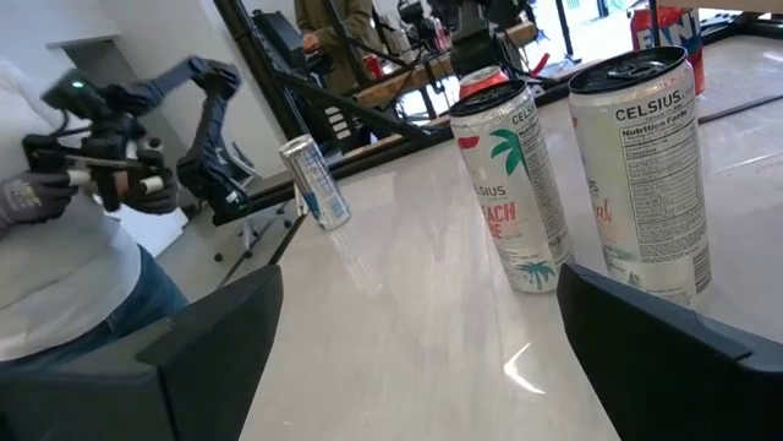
The horizontal direction the blue-tabbed can at column 300, row 152 must move in the image to reach the near-edge can at column 631, row 92 is right.
With the blue-tabbed can at column 300, row 152 as the reference, the red Fanta can at column 678, row 22 lies to the right in the picture.
The depth of the blue-tabbed can at column 300, row 152 relative to the near-edge can at column 631, row 92, from the camera's perspective: farther.
